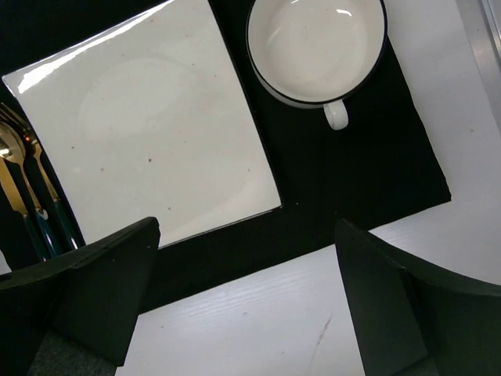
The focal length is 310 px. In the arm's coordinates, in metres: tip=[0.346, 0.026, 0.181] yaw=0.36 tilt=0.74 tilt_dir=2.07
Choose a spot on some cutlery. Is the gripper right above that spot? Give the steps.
Cutlery: pixel (9, 117)
Going straight down, the gripper lands at: (272, 185)
Offset right in the picture ≈ -0.269 m
Offset up in the picture ≈ 0.066 m
Picture right, in the arm's axes = (cos(yaw), sin(yaw)) = (cos(0.36), sin(0.36)) = (0.936, 0.352)
Picture up, in the arm's axes = (-sin(yaw), cos(yaw)) = (-0.352, 0.936)
Move = offset right * picture right + offset up * picture up = -0.269 * (0.936, 0.352) + 0.066 * (-0.352, 0.936) = (-0.275, -0.033) m
Goal = tip + move = (0.346, 0.026) + (-0.275, -0.033) = (0.071, -0.007) m
Distance to move = sqrt((-0.275)^2 + (-0.033)^2) = 0.277 m
Lined up (within 0.02 m)? 0.277 >= 0.02, so no
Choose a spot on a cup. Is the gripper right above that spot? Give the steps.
Cup: pixel (315, 50)
Going straight down, the gripper lands at: (272, 185)
Offset right in the picture ≈ 0.038 m
Offset up in the picture ≈ 0.120 m
Picture right, in the arm's axes = (cos(yaw), sin(yaw)) = (cos(0.36), sin(0.36)) = (0.936, 0.352)
Picture up, in the arm's axes = (-sin(yaw), cos(yaw)) = (-0.352, 0.936)
Move = offset right * picture right + offset up * picture up = 0.038 * (0.936, 0.352) + 0.120 * (-0.352, 0.936) = (-0.007, 0.126) m
Goal = tip + move = (0.346, 0.026) + (-0.007, 0.126) = (0.339, 0.152) m
Distance to move = sqrt((-0.007)^2 + 0.126^2) = 0.126 m
Lined up (within 0.02 m)? 0.126 >= 0.02, so no
